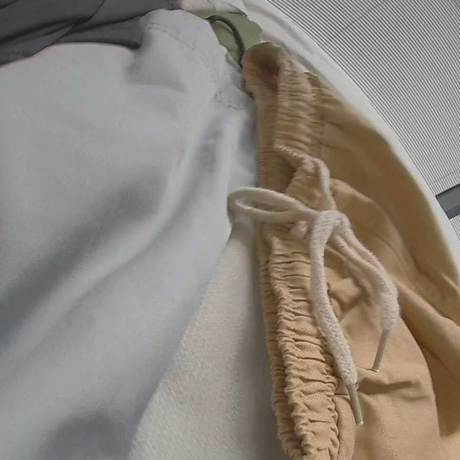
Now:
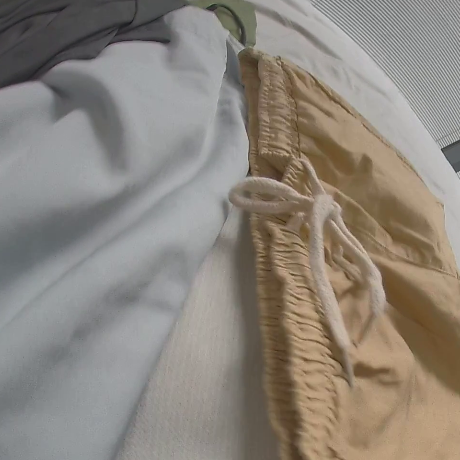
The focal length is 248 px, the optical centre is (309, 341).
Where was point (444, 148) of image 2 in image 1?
[436, 195]
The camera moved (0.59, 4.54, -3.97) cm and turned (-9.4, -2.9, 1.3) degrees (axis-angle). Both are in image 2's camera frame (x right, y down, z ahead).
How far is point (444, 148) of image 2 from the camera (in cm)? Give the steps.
Same point in image 1: (436, 195)
Lens distortion: too large to triangulate
Depth ≈ 106.1 cm
